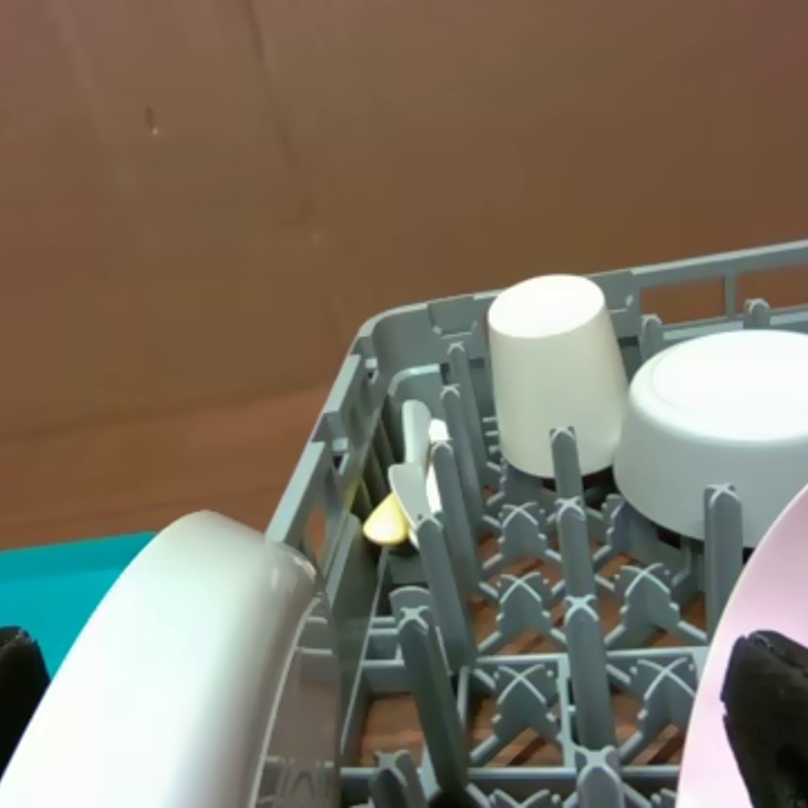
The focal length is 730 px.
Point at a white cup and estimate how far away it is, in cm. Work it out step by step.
Position in the image: (557, 366)
Edges: (492, 382), (622, 368)
Apparent span = sqrt((622 - 492)**2 + (382 - 368)**2) = 131 px
Physical span ~ 6.2 cm
Distance from the camera = focal length * physical span / apparent span = 730 * 6.2 / 131 = 34.5 cm
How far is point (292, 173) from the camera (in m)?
0.578
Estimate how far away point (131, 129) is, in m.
0.575
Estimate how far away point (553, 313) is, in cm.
34.5
